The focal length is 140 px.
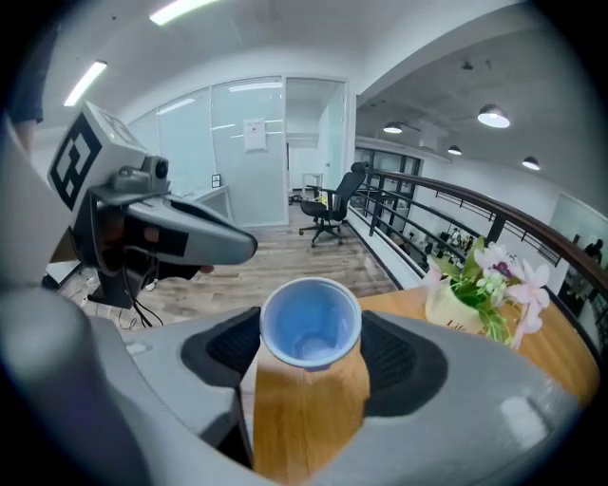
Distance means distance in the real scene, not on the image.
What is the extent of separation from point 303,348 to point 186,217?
0.138 meters

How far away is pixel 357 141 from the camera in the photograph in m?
4.381

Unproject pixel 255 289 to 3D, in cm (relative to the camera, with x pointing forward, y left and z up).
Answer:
(126.4, 49.0, -46.0)

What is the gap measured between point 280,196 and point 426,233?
2025 millimetres

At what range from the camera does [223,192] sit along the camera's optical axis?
81.72 inches

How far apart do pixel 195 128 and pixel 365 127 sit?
15.999 ft

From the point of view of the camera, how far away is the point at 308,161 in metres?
4.688

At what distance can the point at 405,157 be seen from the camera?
5.146 metres

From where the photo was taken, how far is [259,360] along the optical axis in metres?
0.174

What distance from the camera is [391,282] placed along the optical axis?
1.309m

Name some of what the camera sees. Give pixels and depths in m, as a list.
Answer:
- blue cup (311,321): 0.112 m

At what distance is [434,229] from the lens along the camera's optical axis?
528.3 centimetres

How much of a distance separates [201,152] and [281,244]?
1.999 meters

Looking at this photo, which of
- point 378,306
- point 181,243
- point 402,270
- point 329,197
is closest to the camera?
point 181,243

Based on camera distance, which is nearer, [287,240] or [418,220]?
[287,240]

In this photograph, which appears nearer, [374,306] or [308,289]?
[308,289]

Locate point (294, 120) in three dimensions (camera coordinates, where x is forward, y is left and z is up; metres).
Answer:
(3.730, 0.418, 3.779)

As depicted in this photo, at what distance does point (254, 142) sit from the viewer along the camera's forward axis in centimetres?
183.1
